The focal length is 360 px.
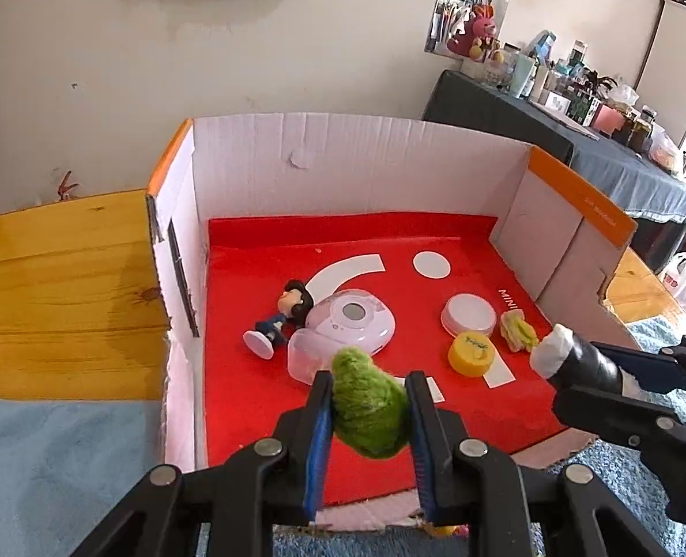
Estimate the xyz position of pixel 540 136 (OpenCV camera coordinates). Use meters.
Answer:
(0.495, -0.371, 0.749)

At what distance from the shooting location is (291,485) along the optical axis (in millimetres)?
69

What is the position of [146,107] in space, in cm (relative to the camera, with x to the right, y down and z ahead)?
(-66.5, -57.3, 95.2)

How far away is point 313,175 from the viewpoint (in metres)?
0.25

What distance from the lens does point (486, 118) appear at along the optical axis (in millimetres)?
942

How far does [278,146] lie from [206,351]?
5.67 inches

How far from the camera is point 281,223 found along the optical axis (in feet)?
0.88

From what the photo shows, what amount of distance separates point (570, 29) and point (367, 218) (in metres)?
1.56

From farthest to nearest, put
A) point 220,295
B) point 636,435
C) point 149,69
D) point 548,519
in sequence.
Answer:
point 149,69
point 220,295
point 636,435
point 548,519

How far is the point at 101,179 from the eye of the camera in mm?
1055

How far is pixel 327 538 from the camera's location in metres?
0.13

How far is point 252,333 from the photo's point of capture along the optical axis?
194mm

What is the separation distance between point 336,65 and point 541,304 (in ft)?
3.58

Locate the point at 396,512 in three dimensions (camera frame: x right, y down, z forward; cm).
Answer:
(1.9, 9.2, 11.6)

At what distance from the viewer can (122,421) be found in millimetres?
158

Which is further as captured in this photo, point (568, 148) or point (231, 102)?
point (231, 102)

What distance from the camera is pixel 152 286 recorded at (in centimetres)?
24.4

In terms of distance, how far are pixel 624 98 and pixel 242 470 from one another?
5.818 feet

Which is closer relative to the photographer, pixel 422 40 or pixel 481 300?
pixel 481 300

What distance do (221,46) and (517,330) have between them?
1145mm

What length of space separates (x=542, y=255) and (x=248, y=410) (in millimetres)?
256

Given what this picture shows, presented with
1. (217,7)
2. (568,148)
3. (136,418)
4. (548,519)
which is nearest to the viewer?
(548,519)

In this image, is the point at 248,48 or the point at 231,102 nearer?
the point at 248,48
